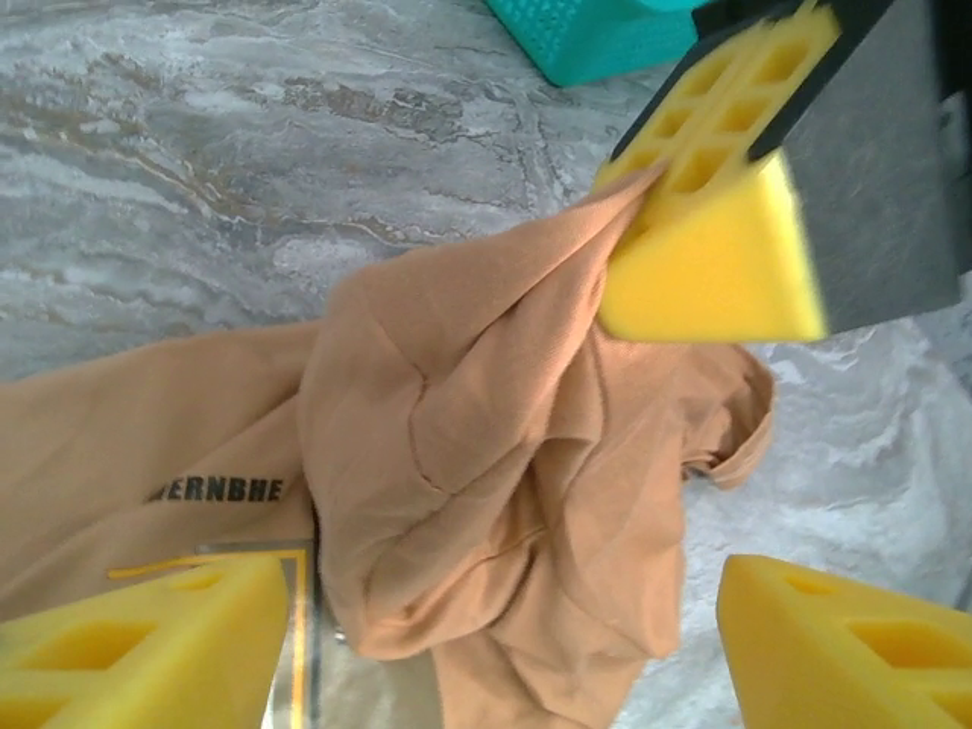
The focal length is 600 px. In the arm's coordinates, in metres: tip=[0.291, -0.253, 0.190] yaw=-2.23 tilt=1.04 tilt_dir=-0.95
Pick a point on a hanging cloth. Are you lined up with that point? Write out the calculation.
Hanging cloth: pixel (486, 456)
Where the gripper would land if it went straight down: (362, 641)
Error right in the picture ≈ 0.002 m
Error up in the picture ≈ 0.027 m
Picture right, in the arm's axes = (cos(yaw), sin(yaw)) = (cos(-2.23), sin(-2.23)) = (-0.612, -0.790)
Picture up, in the arm's axes = (-sin(yaw), cos(yaw)) = (0.790, -0.612)
Move = error right × picture right + error up × picture up = 0.002 × (-0.612, -0.790) + 0.027 × (0.790, -0.612) = (0.020, -0.018) m
New position = tip + move = (0.291, -0.253) + (0.020, -0.018) = (0.311, -0.271) m
Length of the move = √(0.020² + (-0.018)²) = 0.027 m
Lined up (within 0.02 m)? 0.027 ≥ 0.02, so no
